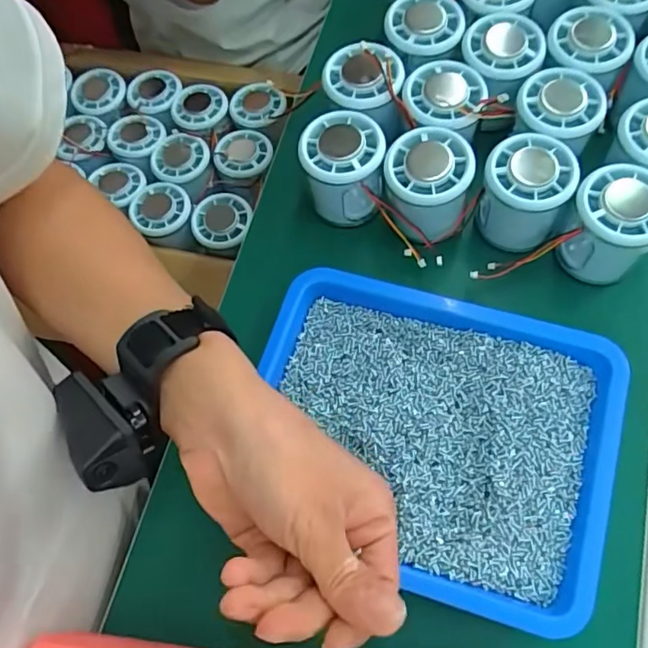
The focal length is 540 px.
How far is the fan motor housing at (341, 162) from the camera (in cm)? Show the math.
Opposite edges: (341, 110), (341, 226)
Physical span ≈ 8.1 cm
Apparent span = 226 - 110 = 116 px
Distance = focal length · physical span / apparent span = 540 · 8.1 / 116 = 37.7 cm
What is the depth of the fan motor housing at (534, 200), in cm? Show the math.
Opposite edges: (526, 133), (526, 252)
Physical span ≈ 8.0 cm
Apparent span = 252 - 133 = 119 px
Distance = focal length · physical span / apparent span = 540 · 8.0 / 119 = 36.3 cm
